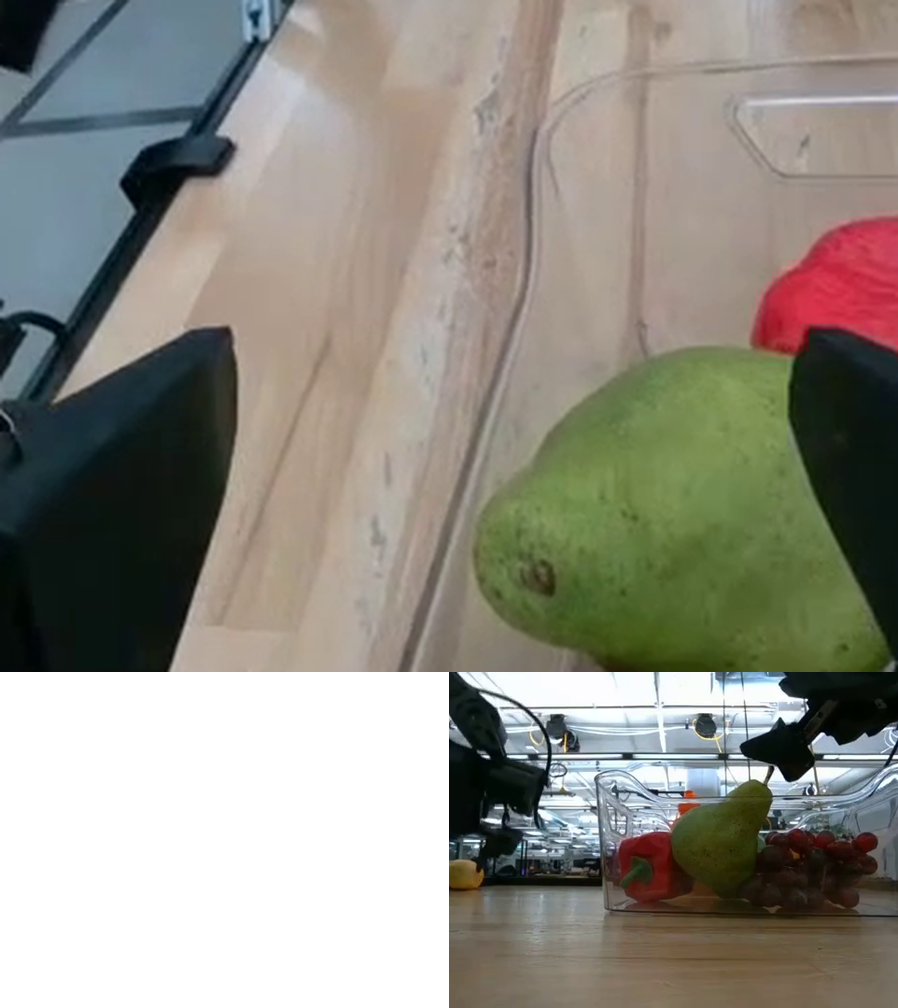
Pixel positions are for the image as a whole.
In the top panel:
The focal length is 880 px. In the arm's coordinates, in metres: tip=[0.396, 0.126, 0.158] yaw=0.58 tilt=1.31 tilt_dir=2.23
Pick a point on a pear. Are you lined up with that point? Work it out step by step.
Pear: at (691, 514)
Spot straight below the gripper: (599, 633)
Gap right in the image ~ 0.020 m
Gap up in the image ~ 0.016 m
Image right, in the arm's axes = (cos(yaw), sin(yaw)) = (cos(0.58), sin(0.58)) = (0.836, 0.548)
Image up, in the arm's axes = (-sin(yaw), cos(yaw)) = (-0.548, 0.836)
Move = gap right * image right + gap up * image up = 0.020 * (0.836, 0.548) + 0.016 * (-0.548, 0.836) = (0.008, 0.024) m
Target = tip + move = (0.396, 0.126) + (0.008, 0.024) = (0.404, 0.150) m
Length of the move = sqrt(0.008**2 + 0.024**2) = 0.025 m
Lined up (within 0.02 m)? 0.025 >= 0.02, so no
